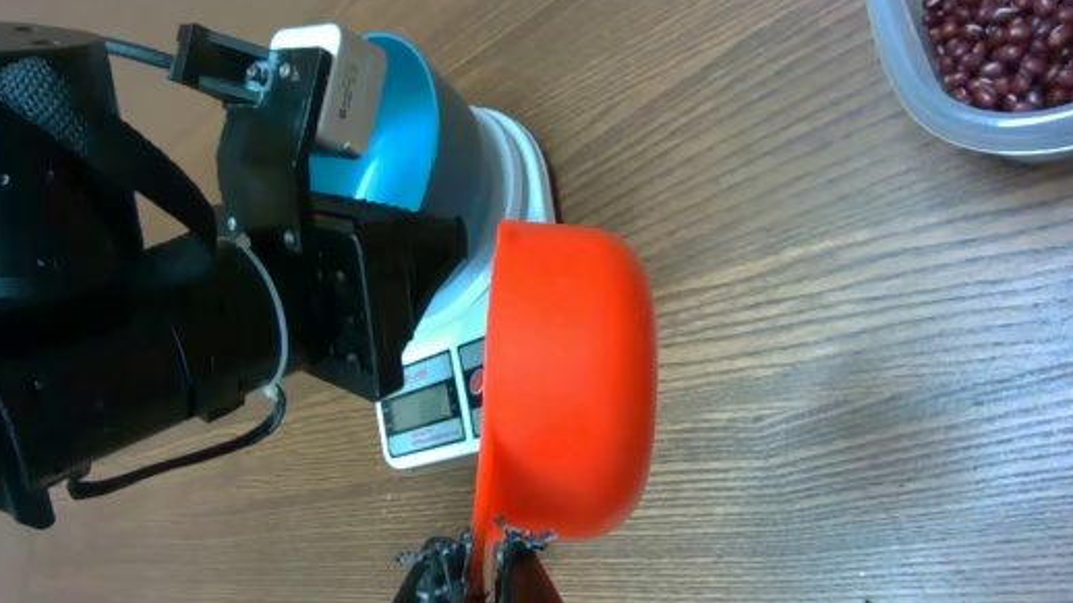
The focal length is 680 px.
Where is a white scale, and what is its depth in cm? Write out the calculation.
Position in the image: (429, 415)
Endpoints: (414, 467), (525, 128)
Size in pixels = √((525 − 414)² + (467 − 128)²) = 357 px
Real size ≈ 21.6 cm
Depth = focal length × real size ÷ size in pixels = 680 × 21.6 ÷ 357 = 41.1 cm
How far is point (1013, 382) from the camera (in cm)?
24.6
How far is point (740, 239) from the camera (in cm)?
32.4
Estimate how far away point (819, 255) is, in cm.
29.9
